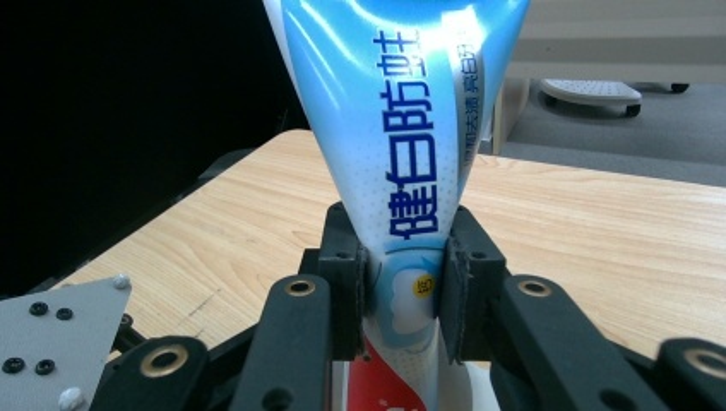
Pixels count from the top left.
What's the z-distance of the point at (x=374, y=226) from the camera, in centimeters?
Its depth is about 8.2 centimeters.
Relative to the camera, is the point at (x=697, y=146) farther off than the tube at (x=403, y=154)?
yes
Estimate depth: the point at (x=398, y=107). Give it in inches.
About 3.0 inches.
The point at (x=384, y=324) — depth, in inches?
Somewhere near 3.5 inches.
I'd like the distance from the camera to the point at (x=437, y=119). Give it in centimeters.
7.6 centimeters or so.
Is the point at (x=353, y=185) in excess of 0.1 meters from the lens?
no
